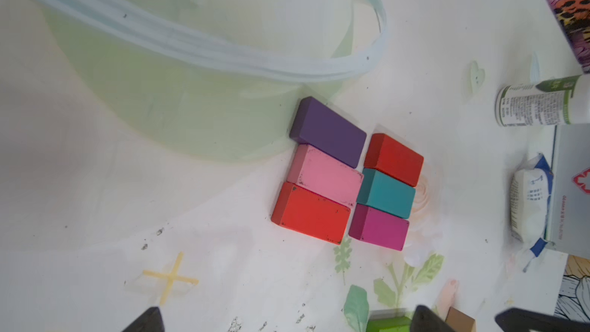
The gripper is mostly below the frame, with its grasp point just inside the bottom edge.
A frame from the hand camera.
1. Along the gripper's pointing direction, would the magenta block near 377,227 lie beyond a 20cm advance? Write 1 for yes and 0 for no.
0
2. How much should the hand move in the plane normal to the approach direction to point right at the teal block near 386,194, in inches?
It's 3.4in right and 1.0in down in the gripper's frame.
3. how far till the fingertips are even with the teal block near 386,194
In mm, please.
Looks like 134mm.
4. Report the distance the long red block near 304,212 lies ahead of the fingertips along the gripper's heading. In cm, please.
The long red block near 304,212: 9.5cm.
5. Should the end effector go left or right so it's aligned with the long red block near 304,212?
Going by the photo, right.
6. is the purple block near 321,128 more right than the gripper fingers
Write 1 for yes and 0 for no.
1
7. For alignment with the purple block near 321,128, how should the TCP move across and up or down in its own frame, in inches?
Go 0.9in right and 1.4in up.
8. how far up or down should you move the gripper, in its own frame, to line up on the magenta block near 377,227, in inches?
Move 2.0in down.
